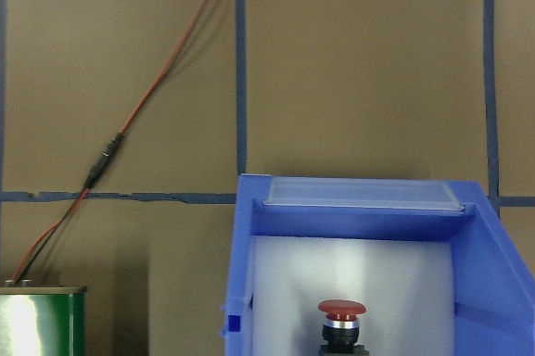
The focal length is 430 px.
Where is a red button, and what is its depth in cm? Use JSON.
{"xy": [338, 310], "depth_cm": 34.3}
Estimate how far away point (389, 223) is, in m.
0.358
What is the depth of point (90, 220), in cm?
41.2
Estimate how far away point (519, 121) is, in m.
0.410
